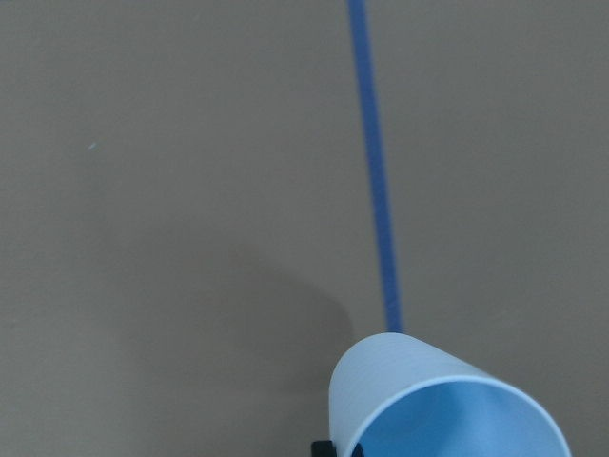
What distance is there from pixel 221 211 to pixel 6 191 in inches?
4.19

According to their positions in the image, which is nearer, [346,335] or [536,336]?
[346,335]

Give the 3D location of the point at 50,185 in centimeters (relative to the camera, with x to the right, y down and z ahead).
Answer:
(-12.9, -2.3, 22.4)

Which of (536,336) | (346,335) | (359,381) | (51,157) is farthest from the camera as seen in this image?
(536,336)

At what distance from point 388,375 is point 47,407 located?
180 millimetres

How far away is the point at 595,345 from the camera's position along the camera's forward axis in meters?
0.29

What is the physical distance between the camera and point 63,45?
221 mm

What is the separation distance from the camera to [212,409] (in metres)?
0.24

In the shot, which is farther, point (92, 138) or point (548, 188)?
point (548, 188)

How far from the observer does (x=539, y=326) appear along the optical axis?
0.917 feet

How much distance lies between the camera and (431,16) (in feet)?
0.83

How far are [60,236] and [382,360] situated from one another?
6.76 inches

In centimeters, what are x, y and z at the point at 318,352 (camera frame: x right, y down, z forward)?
(0.8, 7.0, 25.4)

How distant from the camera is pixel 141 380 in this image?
0.781ft

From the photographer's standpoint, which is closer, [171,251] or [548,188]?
[171,251]

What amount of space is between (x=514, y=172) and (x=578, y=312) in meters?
0.10

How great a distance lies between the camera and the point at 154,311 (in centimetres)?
23.7

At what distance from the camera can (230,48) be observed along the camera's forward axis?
9.27 inches

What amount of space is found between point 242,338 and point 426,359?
0.332 ft

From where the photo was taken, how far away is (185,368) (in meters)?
0.24

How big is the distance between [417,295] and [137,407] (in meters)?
0.17

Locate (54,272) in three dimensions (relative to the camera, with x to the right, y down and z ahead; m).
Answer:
(-0.129, 0.022, 0.227)

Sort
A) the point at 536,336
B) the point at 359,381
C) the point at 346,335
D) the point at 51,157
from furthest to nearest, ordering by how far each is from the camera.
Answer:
the point at 536,336, the point at 346,335, the point at 51,157, the point at 359,381
